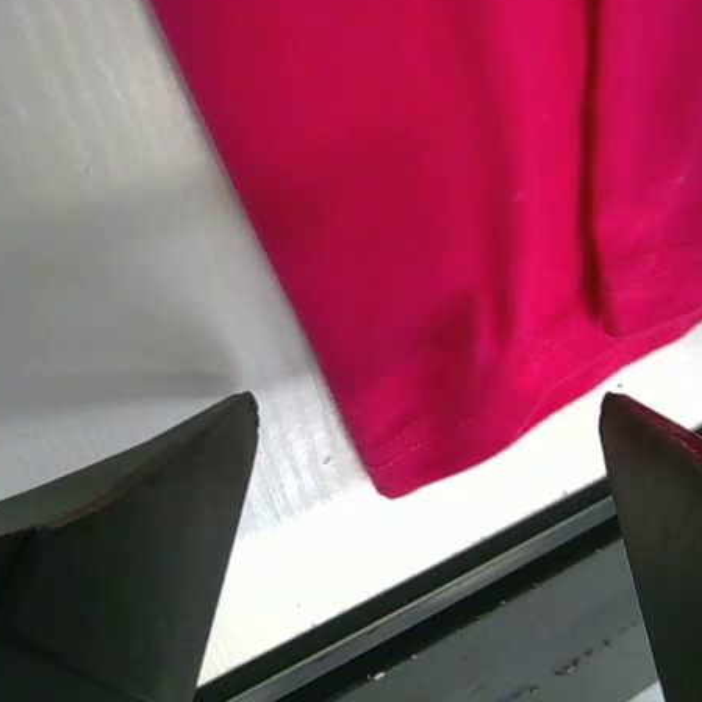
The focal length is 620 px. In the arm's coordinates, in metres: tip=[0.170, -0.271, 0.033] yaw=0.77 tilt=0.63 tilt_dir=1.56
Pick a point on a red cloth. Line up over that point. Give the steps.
Red cloth: pixel (512, 163)
Where the gripper would land: (392, 371)
Offset right in the picture ~ 0.035 m
Offset up in the picture ~ 0.052 m
Picture right, in the arm's axes = (cos(yaw), sin(yaw)) = (cos(0.77), sin(0.77)) = (0.718, 0.696)
Picture up, in the arm's axes = (-sin(yaw), cos(yaw)) = (-0.696, 0.718)
Move = offset right * picture right + offset up * picture up = 0.035 * (0.718, 0.696) + 0.052 * (-0.696, 0.718) = (-0.011, 0.062) m
Goal = tip + move = (0.170, -0.271) + (-0.011, 0.062) = (0.159, -0.209) m
Length of the move = sqrt((-0.011)**2 + 0.062**2) = 0.063 m
Lined up before moving (within 0.02 m)? 0.063 >= 0.02, so no
